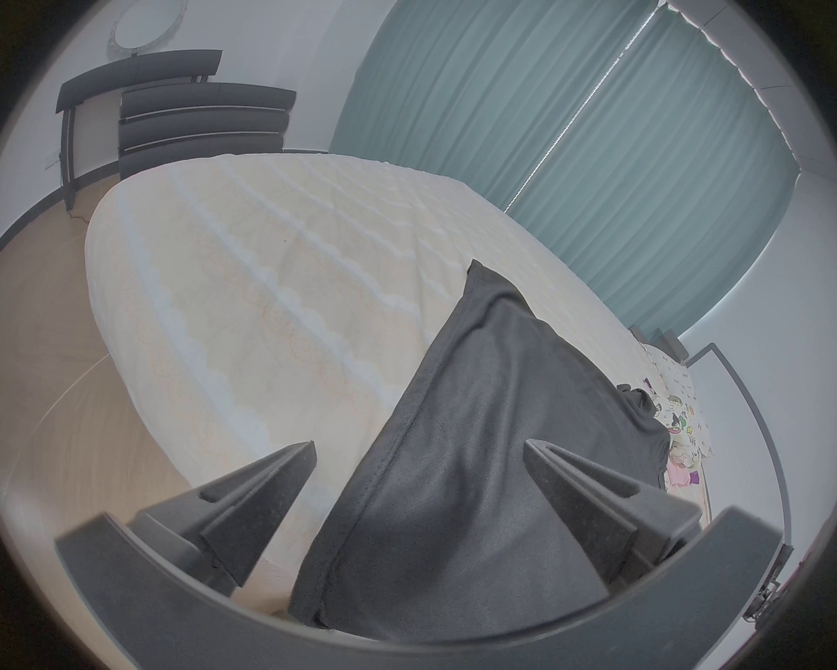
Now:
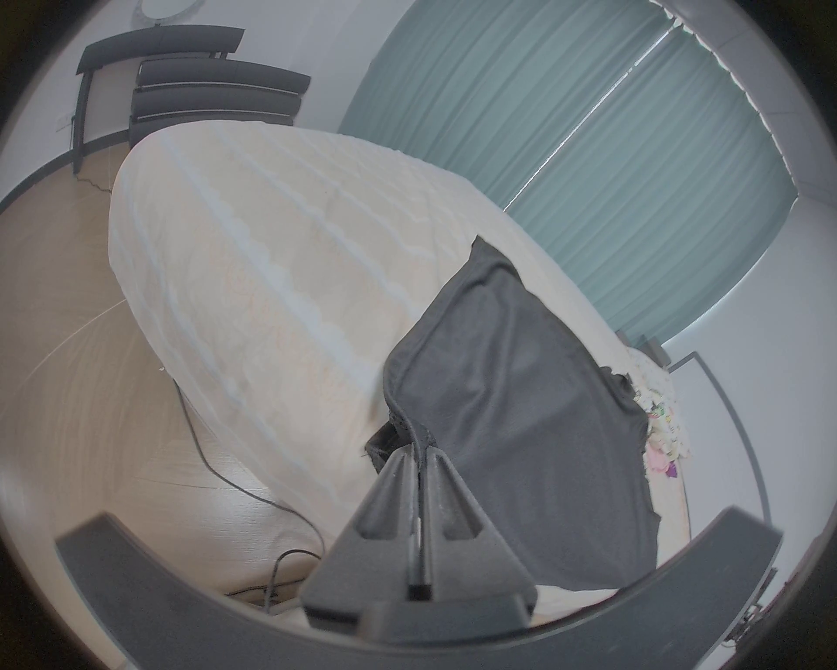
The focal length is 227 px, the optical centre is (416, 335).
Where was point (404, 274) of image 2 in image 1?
[376, 343]
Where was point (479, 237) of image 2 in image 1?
[475, 261]
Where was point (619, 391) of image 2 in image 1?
[638, 411]
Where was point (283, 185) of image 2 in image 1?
[233, 242]
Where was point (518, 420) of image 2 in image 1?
[513, 516]
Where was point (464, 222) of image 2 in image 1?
[459, 239]
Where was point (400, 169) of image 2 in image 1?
[385, 186]
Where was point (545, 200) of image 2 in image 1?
[547, 197]
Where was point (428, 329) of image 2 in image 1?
[404, 423]
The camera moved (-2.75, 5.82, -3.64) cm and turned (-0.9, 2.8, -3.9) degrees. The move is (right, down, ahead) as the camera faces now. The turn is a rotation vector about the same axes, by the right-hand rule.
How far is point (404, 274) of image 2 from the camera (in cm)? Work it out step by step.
In image 1: (376, 343)
Lens distortion: small
Without the rotation = (376, 343) rotated by (0.9, -2.8, 3.9) degrees = (364, 336)
Parallax in y = 336 - 274 = 62 px
Pixels from centre = 336 - 335 = 1 px
Depth = (focal length · move down - pixels from centre · move ahead) / parallax = (227 · 5.82 - 1 · (-3.64)) / 62 = (1321.14 - (-3.64)) / 62 = 1324.78 / 62 = 21.4 cm
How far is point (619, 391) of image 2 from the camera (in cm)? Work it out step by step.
In image 1: (638, 411)
Lens distortion: too large to triangulate
Estimated depth ≈ 36.6 cm
